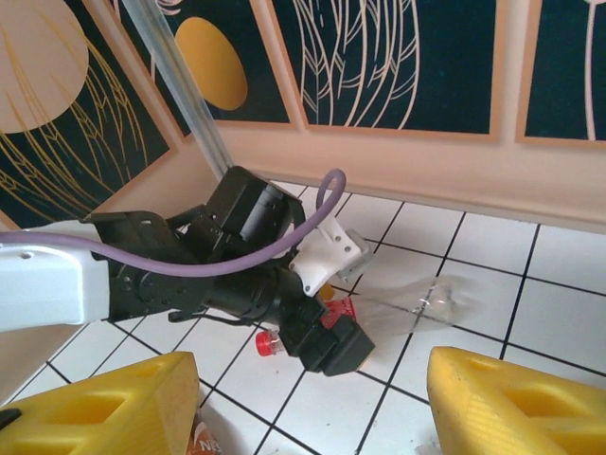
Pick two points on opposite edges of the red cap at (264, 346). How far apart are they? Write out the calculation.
True size ≈ 3.0 cm
Edges: (264, 331), (265, 355)
Apparent size = √((265 - 264)² + (355 - 331)²) = 24 px
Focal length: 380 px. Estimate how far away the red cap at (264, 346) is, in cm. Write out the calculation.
Depth = focal length · true size / apparent size = 380 · 3.0 / 24 = 47.5 cm
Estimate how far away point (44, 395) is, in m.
0.069
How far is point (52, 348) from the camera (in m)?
0.620
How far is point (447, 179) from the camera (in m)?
0.603
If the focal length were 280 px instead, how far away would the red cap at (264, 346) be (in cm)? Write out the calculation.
Depth = focal length · true size / apparent size = 280 · 3.0 / 24 = 35.0 cm
